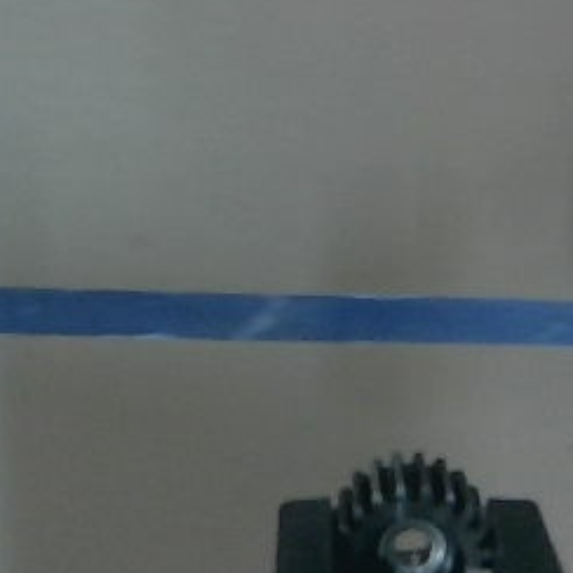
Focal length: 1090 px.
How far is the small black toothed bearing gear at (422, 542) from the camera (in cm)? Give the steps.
Physical size ≈ 2.1 cm
Opposite edges: (335, 548), (492, 539)
Size in the image = √((492 - 335)² + (548 - 539)²) = 157 px
Distance = focal length × physical size / size in the image = 1090 × 2.1 / 157 = 14.6 cm
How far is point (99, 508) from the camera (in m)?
0.232
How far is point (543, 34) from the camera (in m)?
0.219
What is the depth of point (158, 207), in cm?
22.3
